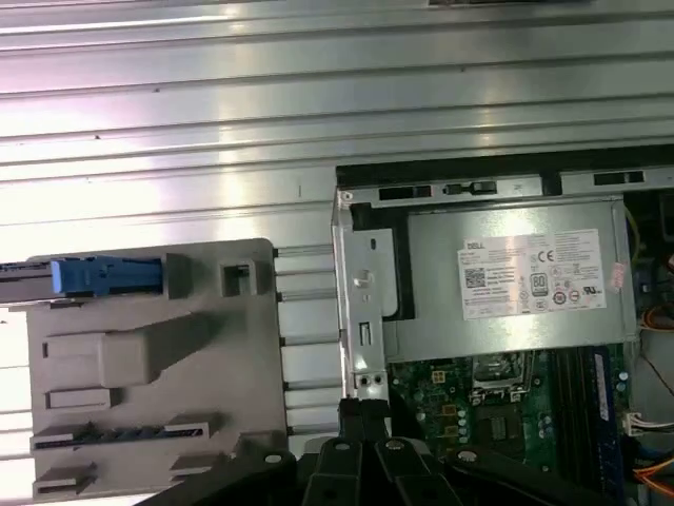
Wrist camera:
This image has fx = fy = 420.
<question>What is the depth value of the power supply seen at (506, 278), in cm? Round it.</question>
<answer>about 22 cm</answer>
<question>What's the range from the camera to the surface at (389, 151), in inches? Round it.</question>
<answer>about 15 in</answer>
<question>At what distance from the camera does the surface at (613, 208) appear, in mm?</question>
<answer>about 222 mm</answer>
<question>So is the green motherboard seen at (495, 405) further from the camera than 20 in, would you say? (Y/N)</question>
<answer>N</answer>
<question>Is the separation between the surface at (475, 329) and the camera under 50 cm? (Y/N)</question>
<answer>Y</answer>
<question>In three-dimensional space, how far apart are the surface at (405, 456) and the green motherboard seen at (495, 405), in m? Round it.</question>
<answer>about 0.28 m</answer>
